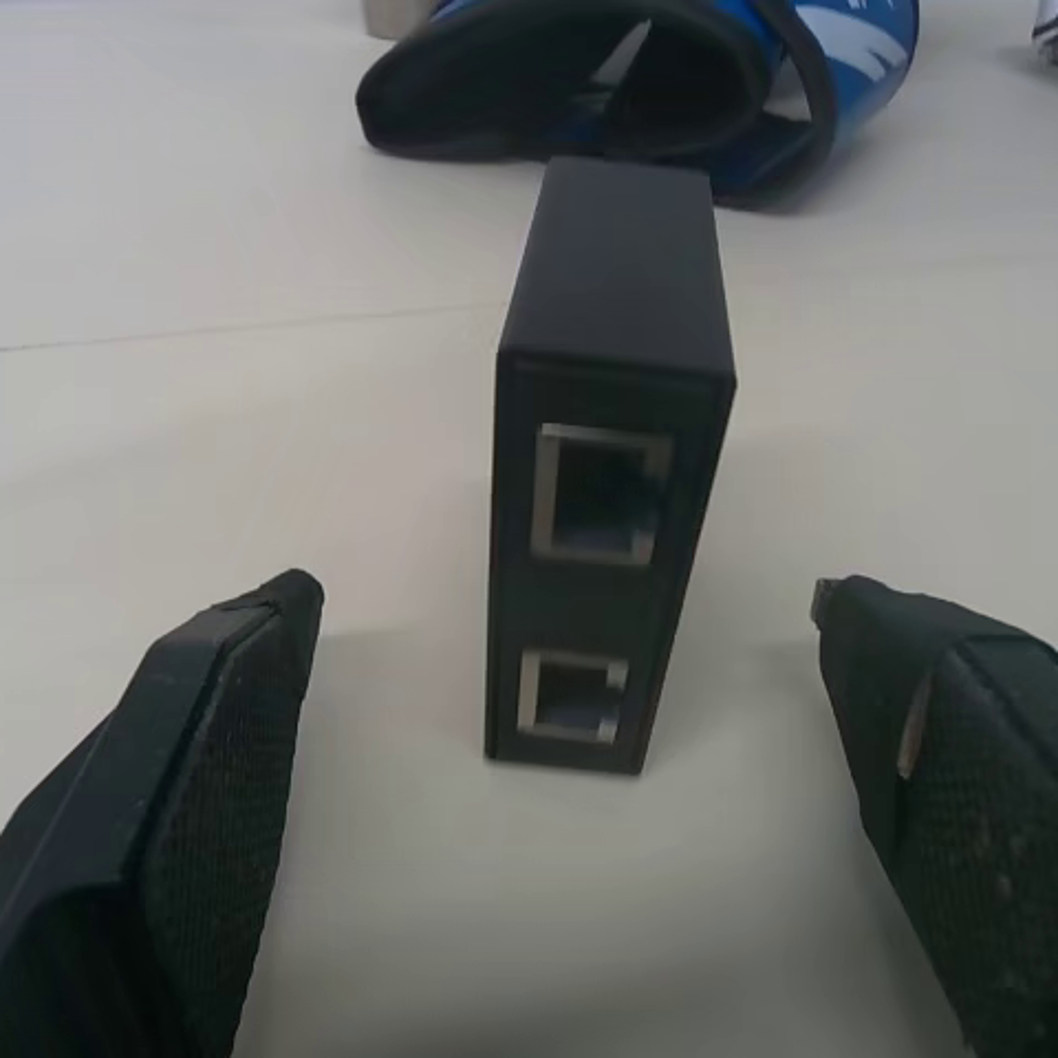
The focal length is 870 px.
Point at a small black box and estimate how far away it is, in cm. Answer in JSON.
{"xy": [618, 384], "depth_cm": 7.2}
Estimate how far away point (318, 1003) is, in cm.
8.2
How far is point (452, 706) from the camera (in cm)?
10.9
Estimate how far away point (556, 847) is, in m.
0.096
